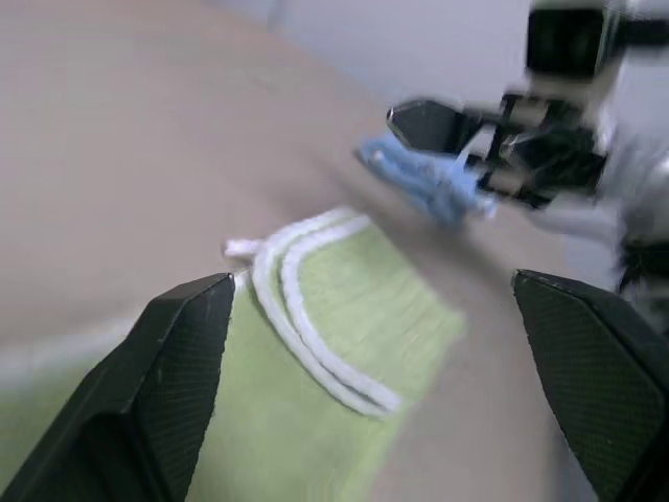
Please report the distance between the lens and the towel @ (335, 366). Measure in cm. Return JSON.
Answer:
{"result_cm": 21.7}
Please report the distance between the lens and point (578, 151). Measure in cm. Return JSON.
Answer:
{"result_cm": 20.8}
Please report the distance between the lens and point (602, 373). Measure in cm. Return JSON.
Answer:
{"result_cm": 6.8}
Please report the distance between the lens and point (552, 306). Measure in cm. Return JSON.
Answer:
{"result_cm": 8.5}
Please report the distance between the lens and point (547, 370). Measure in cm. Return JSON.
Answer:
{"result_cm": 8.7}
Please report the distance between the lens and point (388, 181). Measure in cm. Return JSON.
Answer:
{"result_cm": 49.0}
